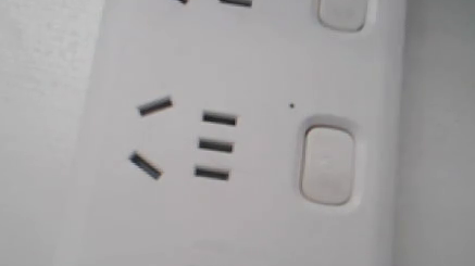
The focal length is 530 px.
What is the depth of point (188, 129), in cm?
11.1
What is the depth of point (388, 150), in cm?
11.6
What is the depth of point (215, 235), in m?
0.11
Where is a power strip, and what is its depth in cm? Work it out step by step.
Position in the image: (223, 264)
Opposite edges: (75, 166), (392, 183)
Span in pixels = √((392 − 75)² + (183 − 166)²) = 317 px
Actual span ≈ 6.6 cm
Depth = focal length × actual span ÷ span in pixels = 530 × 6.6 ÷ 317 = 11.0 cm
